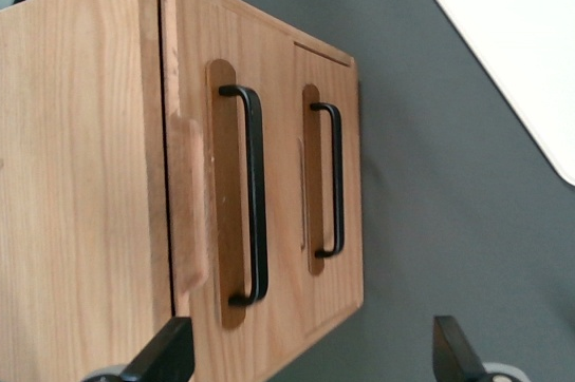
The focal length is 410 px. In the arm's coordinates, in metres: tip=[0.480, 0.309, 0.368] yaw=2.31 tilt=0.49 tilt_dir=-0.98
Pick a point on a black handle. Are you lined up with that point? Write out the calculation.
Black handle: at (251, 99)
Where the gripper would land: (478, 207)
Gap right in the image ≈ -0.117 m
Gap up in the image ≈ 0.108 m
Image right, in the arm's axes = (cos(yaw), sin(yaw)) = (cos(2.31), sin(2.31)) = (-0.674, 0.739)
Image up, in the arm's axes = (-sin(yaw), cos(yaw)) = (-0.739, -0.674)
Move = gap right × image right + gap up × image up = -0.117 × (-0.674, 0.739) + 0.108 × (-0.739, -0.674) = (-0.001, -0.159) m
New position = tip + move = (0.480, 0.309) + (-0.001, -0.159) = (0.479, 0.150) m
Length of the move = √((-0.001)² + (-0.159)²) = 0.159 m
Lined up (within 0.02 m)? 0.159 ≥ 0.02, so no
